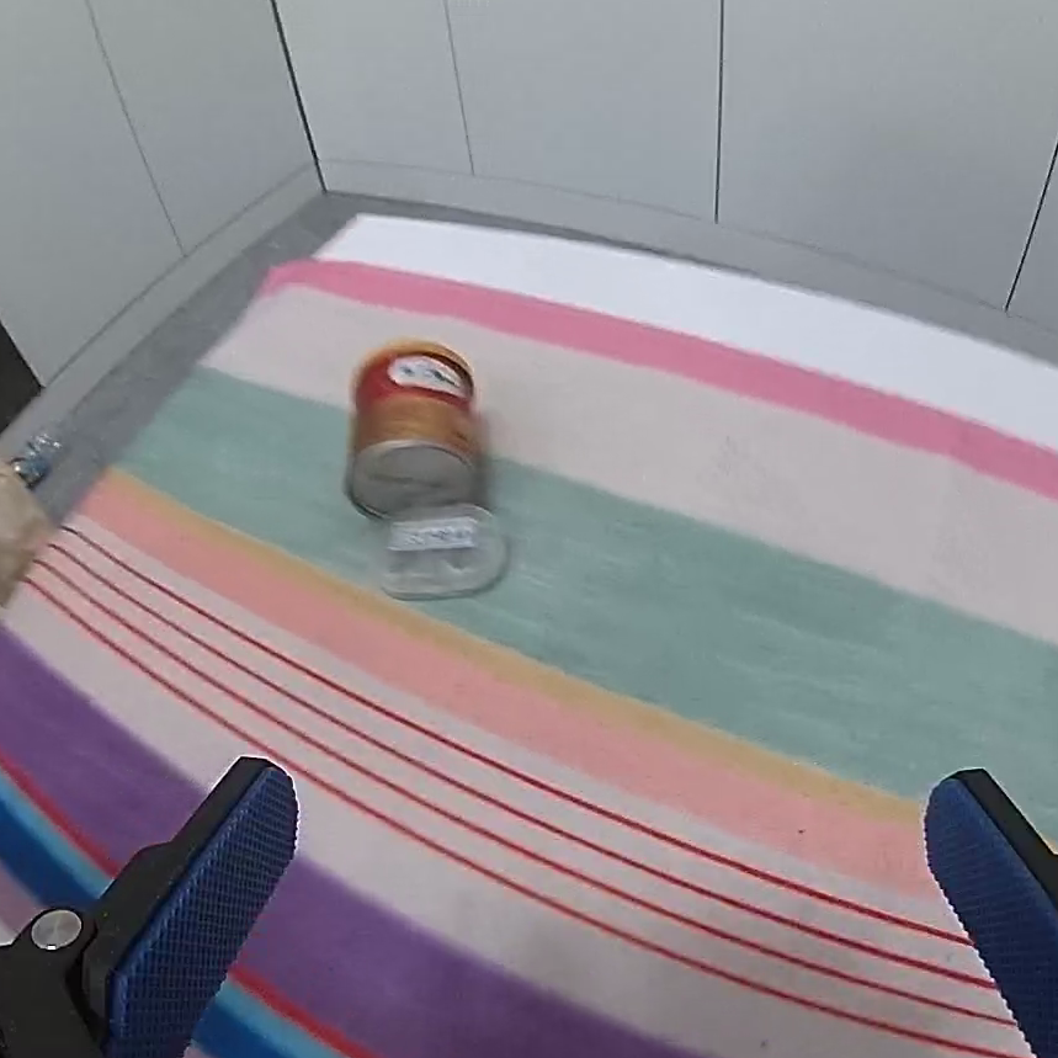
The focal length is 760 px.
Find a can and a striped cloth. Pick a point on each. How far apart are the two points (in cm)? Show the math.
Can: at (414, 434), depth ≈ 28.8 cm
Striped cloth: at (612, 1046), depth ≈ 20.6 cm
Difference in the image plane ≈ 21.9 cm
Depth difference = 28.8 − 20.6 = 8.2 cm
Total distance = √(difference in the image plane² + depth difference²) = √(21.9² + 8.2²) = 23.4 cm
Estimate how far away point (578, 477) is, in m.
0.34
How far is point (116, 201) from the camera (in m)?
1.01
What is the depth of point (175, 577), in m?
0.32
